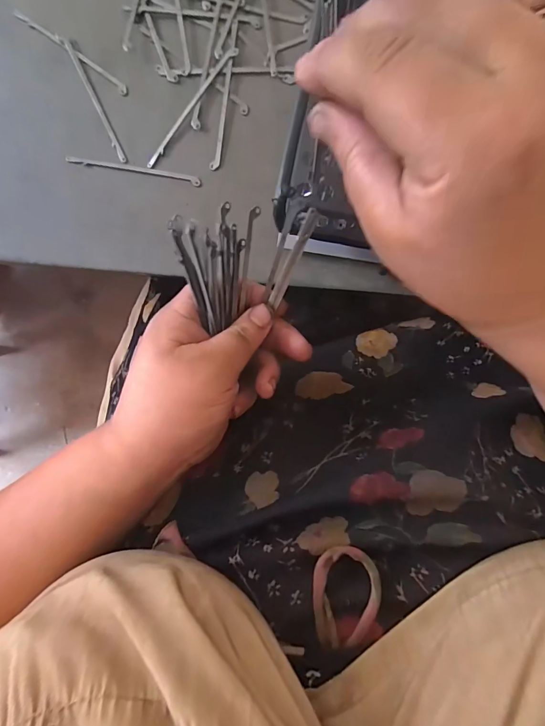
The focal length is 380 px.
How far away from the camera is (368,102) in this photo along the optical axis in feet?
0.387

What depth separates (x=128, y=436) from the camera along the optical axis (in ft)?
0.663

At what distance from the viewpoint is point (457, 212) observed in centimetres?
11.8

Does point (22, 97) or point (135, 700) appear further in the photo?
point (22, 97)

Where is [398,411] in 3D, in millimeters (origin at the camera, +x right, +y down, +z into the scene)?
(89, 34, 265)

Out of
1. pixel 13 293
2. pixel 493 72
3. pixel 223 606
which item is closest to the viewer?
pixel 493 72

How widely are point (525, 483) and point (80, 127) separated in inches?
16.24

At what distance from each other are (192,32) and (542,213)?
1.028 feet

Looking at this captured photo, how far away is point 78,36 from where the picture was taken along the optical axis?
30.4 centimetres

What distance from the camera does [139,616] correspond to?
0.142 metres

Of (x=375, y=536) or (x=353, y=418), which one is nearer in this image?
(x=375, y=536)

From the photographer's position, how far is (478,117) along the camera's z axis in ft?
0.339

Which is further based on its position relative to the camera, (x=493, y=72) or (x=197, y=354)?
(x=197, y=354)

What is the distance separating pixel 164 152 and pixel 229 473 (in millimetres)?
258

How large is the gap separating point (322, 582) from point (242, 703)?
0.076 m

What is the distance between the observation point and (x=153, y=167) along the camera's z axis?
0.308 metres

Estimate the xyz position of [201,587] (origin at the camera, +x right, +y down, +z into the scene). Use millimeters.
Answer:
(-31, 99, 167)

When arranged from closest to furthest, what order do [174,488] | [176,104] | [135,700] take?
[135,700], [174,488], [176,104]

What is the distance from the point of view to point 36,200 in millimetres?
309

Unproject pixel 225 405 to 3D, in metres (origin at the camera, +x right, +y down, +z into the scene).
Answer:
(-0.026, 0.024, 0.210)

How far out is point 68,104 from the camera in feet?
1.007

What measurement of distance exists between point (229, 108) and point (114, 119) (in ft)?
0.311

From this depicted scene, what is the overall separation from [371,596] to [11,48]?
0.472m
